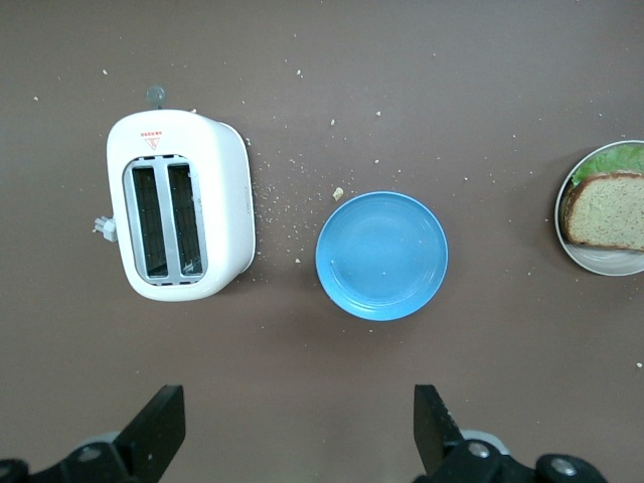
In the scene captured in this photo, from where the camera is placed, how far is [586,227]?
561 millimetres

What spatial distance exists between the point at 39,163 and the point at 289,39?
0.428m

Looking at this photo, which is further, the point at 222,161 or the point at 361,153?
the point at 361,153

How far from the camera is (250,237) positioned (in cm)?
56.5

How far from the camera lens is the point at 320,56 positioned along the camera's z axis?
1.842ft

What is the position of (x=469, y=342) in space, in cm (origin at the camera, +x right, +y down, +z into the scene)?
(23.4, 15.7, 63.1)

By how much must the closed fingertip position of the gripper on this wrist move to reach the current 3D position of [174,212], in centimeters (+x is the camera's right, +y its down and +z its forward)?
(-16.3, -10.0, 28.4)

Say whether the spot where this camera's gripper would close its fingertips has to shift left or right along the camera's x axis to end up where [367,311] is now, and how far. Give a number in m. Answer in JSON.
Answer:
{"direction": "right", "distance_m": 0.077}

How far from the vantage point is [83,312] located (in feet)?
2.105

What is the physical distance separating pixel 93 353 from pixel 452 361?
1.975ft

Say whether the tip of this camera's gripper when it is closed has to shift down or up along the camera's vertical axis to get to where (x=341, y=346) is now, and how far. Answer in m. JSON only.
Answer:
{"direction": "down", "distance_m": 0.103}

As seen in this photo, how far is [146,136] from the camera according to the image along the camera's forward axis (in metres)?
0.427

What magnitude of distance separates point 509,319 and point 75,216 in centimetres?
71.0

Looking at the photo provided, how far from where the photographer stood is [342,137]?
58.1 cm

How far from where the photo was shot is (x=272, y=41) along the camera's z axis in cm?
55.9

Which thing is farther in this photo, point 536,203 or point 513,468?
point 536,203

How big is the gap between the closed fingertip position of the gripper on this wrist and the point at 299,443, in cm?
58.2

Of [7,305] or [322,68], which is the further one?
[7,305]

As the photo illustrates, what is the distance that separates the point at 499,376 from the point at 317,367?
0.301 m

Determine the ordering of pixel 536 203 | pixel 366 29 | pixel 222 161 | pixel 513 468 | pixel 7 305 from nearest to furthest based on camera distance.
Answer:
pixel 513 468 < pixel 222 161 < pixel 366 29 < pixel 536 203 < pixel 7 305

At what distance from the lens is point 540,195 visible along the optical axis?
1.929ft

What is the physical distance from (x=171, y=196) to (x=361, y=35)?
0.352m

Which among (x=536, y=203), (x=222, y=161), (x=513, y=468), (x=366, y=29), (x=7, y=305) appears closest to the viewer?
(x=513, y=468)

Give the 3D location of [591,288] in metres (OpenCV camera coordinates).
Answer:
(0.420, 0.067, 0.610)

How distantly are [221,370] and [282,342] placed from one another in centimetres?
11.6

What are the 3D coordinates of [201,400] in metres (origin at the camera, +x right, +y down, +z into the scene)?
(-0.212, 0.266, 0.665)

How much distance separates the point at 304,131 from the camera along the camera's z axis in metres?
0.580
